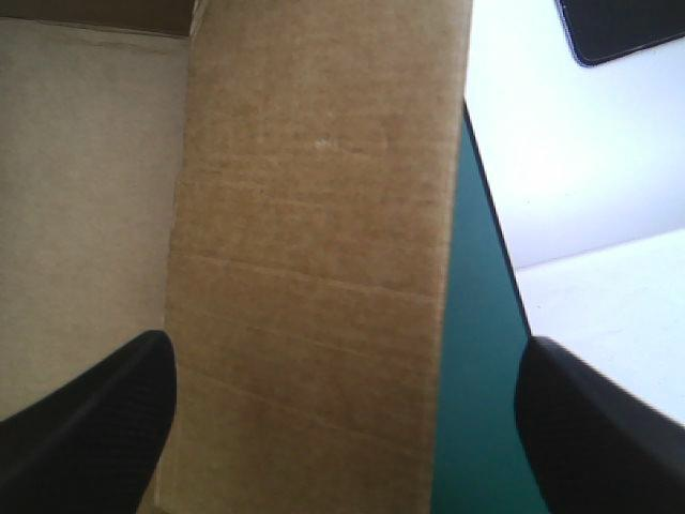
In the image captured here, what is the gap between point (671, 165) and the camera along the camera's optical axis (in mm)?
323

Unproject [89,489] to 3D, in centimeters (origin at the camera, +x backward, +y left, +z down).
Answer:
(-8.5, 4.0, 4.1)

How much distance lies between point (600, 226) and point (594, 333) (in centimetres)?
6.6

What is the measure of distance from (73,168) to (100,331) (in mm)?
74

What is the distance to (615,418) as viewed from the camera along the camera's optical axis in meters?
0.085

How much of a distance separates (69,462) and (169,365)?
0.039 meters

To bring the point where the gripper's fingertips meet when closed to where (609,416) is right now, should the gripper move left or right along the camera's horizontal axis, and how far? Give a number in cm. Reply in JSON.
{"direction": "right", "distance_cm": 4.2}

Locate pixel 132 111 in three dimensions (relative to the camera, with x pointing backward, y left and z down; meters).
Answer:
(-0.237, 0.093, -0.054)

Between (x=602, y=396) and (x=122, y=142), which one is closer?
(x=602, y=396)

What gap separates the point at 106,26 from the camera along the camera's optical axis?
0.236 m

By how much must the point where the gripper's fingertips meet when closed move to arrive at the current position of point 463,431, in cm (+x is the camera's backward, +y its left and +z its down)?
(-12.2, -5.5, 5.9)

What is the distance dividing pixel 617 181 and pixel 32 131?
0.318 m

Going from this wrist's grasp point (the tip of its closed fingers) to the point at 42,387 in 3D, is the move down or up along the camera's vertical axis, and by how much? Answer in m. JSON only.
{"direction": "down", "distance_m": 0.037}

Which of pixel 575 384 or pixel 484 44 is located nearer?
pixel 575 384

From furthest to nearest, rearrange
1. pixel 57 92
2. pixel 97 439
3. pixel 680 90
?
pixel 680 90 → pixel 57 92 → pixel 97 439

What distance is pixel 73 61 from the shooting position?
9.29 inches

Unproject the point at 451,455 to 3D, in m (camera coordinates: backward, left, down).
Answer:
(-0.244, -0.050, 0.103)

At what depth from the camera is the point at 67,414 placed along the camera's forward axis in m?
0.083

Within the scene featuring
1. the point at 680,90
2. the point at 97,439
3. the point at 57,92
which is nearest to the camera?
the point at 97,439

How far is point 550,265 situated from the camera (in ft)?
1.076

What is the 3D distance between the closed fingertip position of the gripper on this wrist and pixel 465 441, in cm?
14.9

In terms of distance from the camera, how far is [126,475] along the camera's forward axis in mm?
98

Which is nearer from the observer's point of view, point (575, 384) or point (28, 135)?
point (575, 384)

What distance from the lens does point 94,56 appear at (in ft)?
0.774

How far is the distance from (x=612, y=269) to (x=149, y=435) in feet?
0.985

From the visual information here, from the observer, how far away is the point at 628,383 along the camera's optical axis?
12.72 inches

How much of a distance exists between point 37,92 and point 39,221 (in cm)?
5.7
